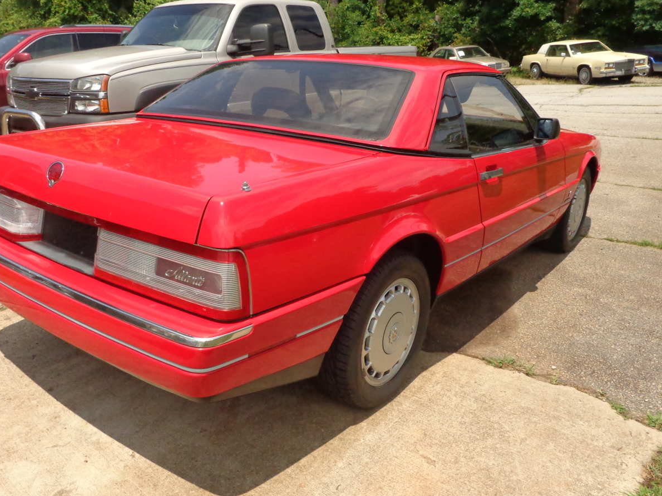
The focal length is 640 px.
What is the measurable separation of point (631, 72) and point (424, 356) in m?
21.0

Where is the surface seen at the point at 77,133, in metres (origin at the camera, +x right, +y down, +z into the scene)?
(-1.23, -0.56, 3.07)

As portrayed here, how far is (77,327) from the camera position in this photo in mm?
2405

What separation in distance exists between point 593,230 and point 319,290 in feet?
14.1

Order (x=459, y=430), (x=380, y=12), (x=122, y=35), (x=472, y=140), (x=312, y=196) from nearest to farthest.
(x=312, y=196) < (x=459, y=430) < (x=472, y=140) < (x=122, y=35) < (x=380, y=12)

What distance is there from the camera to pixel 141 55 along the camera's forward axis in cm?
658

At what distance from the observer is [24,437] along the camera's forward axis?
2.70 meters

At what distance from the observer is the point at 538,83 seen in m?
23.1

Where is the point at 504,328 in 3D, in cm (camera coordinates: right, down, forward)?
(106, 50, 394)

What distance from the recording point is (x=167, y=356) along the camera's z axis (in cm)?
213

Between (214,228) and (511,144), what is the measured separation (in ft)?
7.86

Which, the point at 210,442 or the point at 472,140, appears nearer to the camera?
the point at 210,442

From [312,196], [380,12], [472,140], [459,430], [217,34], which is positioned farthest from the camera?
[380,12]

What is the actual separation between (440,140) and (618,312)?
1890 mm

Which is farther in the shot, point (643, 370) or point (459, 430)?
point (643, 370)

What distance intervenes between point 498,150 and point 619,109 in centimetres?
1237

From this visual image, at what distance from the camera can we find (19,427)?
109 inches

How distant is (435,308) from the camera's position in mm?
4227

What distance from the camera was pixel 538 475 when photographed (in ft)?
8.58

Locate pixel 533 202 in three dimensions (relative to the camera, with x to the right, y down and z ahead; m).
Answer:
(1.29, -0.29, 4.12)

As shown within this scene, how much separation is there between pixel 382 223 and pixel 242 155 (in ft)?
2.18

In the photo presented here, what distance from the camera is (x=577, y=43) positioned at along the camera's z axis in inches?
892

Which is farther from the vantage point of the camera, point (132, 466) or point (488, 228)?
point (488, 228)
